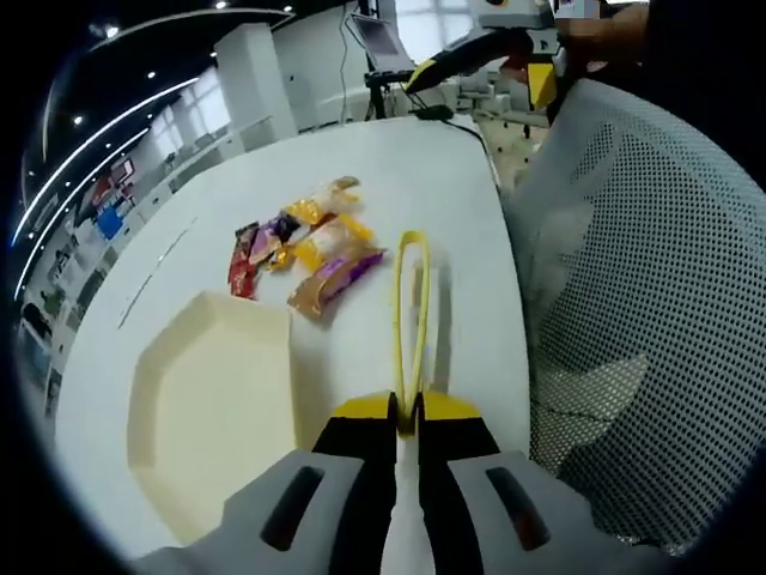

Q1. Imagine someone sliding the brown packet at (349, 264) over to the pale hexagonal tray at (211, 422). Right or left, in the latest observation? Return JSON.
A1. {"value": "left"}

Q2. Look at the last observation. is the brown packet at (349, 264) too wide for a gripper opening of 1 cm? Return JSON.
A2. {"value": true}

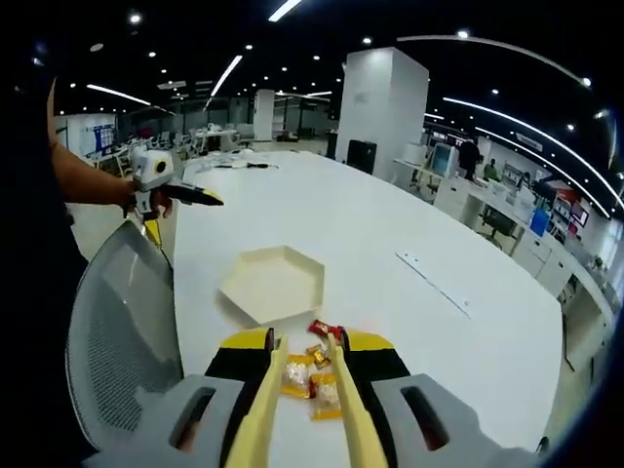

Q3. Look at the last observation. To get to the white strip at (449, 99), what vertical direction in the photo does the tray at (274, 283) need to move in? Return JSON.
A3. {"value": "up"}

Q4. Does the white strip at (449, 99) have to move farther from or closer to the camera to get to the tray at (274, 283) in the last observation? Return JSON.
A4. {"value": "closer"}

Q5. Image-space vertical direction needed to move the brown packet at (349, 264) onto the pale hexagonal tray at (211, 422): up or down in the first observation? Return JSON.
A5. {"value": "down"}

